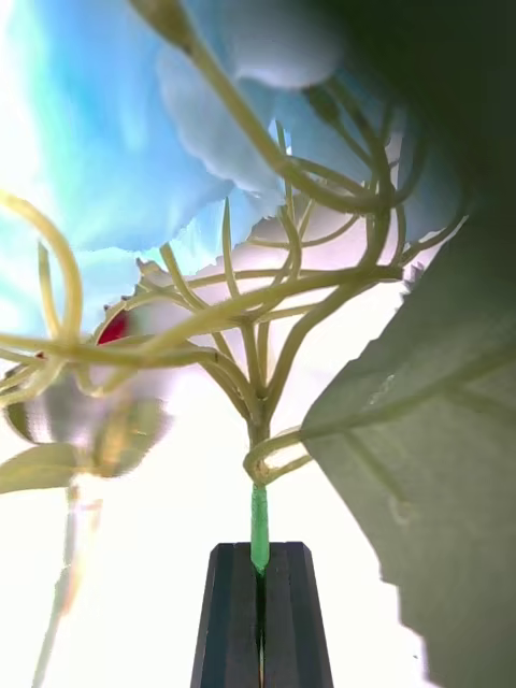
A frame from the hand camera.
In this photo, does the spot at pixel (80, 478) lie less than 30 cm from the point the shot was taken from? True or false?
True
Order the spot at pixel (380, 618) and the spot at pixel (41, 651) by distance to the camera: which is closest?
The spot at pixel (380, 618)
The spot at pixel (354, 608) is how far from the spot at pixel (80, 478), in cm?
16 cm
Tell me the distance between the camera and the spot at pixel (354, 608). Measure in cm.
19 cm
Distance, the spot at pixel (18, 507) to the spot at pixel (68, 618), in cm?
7 cm
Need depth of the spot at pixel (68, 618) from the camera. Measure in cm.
23 cm
